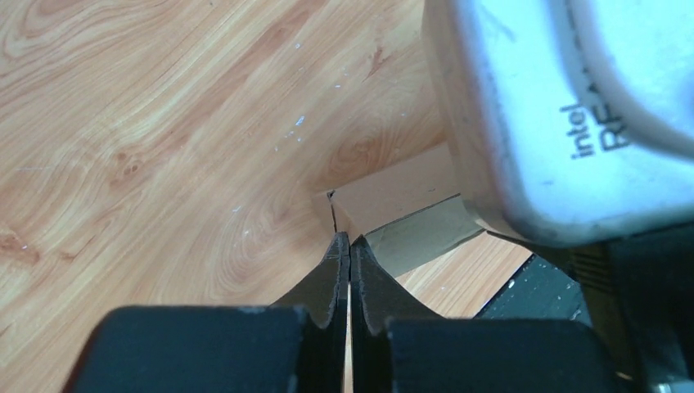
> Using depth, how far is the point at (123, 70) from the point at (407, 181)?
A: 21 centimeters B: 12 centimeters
A: 21 centimeters
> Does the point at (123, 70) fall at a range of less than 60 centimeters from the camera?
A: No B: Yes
B: Yes
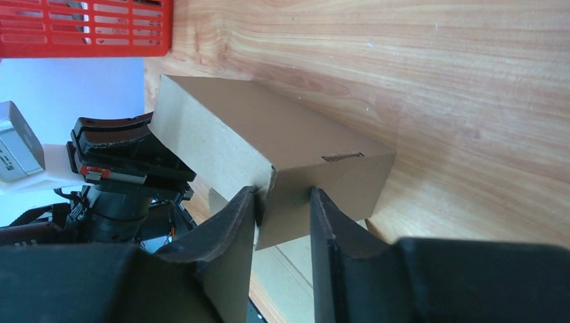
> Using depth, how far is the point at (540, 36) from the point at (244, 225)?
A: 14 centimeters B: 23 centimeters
A: 14 centimeters
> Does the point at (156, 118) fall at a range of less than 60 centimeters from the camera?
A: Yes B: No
A: Yes
